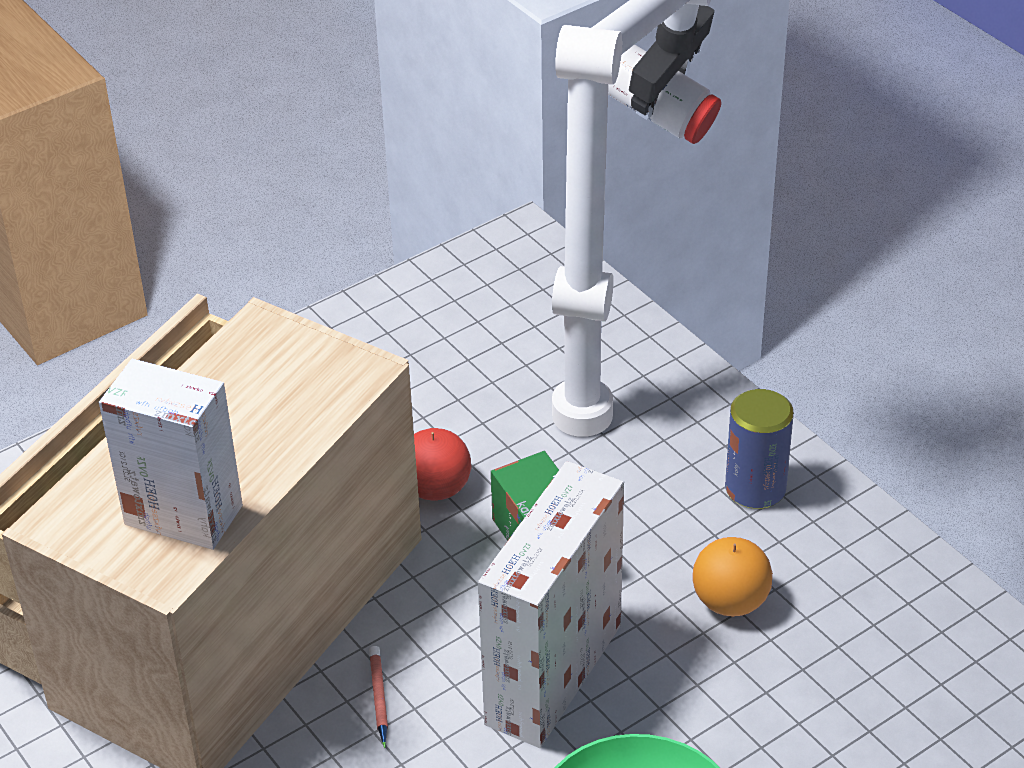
I need the actual distance from the pen at (378, 692) to the spot at pixel (40, 493), not the on-screen one.
A) 2.0 feet B) 1.3 feet
Answer:
B) 1.3 feet
I need the actual distance from the spot at pixel (237, 491) to the spot at pixel (702, 586), not the on-screen one.
A) 1.6 feet B) 0.8 feet C) 3.2 feet D) 0.4 feet
Answer:
A) 1.6 feet
I need the actual distance from the box at (172, 453) to the jar at (673, 103), not the on-screen one.
A) 5.9 feet B) 3.3 feet
Answer:
B) 3.3 feet
I need the actual distance from the spot at pixel (397, 544) to the spot at pixel (674, 766), not the on-screen one.
A) 1.3 feet B) 0.7 feet
Answer:
A) 1.3 feet
I need the actual distance from the spot at pixel (257, 692) to the spot at pixel (458, 458), not the on-screen one.
A) 0.6 feet B) 1.2 feet
Answer:
B) 1.2 feet
How far does the camera sit from the jar at (673, 103)?
A) 8.6 feet B) 5.4 feet C) 3.5 feet
Answer:
A) 8.6 feet
the camera and the spot at pixel (237, 491) more than 10 feet apart?
A) Yes B) No
Answer:
B) No
